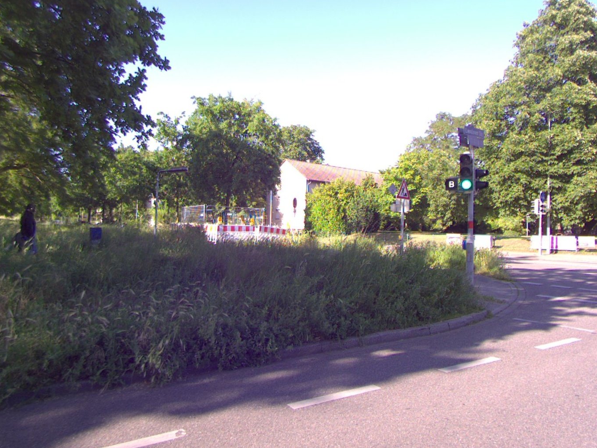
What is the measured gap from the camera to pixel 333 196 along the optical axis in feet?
156

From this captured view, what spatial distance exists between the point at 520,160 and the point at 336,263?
25.3 m

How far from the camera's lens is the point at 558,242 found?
94.2ft

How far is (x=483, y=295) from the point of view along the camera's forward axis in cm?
971

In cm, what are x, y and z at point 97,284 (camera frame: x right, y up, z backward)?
(-306, -89, -641)

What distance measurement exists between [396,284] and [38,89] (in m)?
6.16

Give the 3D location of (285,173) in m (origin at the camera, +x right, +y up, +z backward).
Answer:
(-1.94, 6.86, -60.59)

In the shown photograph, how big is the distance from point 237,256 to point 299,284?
2.12 metres

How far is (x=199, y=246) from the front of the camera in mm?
8159

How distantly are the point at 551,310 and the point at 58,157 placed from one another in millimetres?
30965

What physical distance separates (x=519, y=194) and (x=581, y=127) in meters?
5.08

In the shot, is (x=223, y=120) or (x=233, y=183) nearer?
(x=233, y=183)

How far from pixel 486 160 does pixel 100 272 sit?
30.4 m

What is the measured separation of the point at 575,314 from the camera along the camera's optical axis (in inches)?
311

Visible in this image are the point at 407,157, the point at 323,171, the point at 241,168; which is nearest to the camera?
the point at 241,168

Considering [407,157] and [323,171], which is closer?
[407,157]

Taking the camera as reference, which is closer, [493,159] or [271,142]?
[493,159]

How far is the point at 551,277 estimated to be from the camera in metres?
13.1

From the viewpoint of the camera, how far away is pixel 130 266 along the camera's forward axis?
7146 millimetres

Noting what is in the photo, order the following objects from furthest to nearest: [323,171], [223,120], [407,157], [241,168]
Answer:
[323,171] → [407,157] → [241,168] → [223,120]

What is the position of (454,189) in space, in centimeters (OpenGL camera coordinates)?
(356, 78, -1019)

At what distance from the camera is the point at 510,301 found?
30.3 ft

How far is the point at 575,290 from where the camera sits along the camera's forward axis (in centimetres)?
1076
